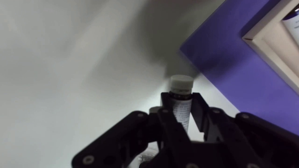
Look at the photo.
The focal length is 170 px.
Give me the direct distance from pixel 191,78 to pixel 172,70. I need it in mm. Around 46 mm, point to point.
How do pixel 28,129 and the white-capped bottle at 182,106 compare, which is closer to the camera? The closer one is the white-capped bottle at 182,106.
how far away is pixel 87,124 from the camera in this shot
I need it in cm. About 24.3 cm from the camera.
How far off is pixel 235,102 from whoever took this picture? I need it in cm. Depth: 21.4 cm.
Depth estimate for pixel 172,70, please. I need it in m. Somewhere near 0.208 m.
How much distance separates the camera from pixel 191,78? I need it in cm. Roughly 16.6 cm.
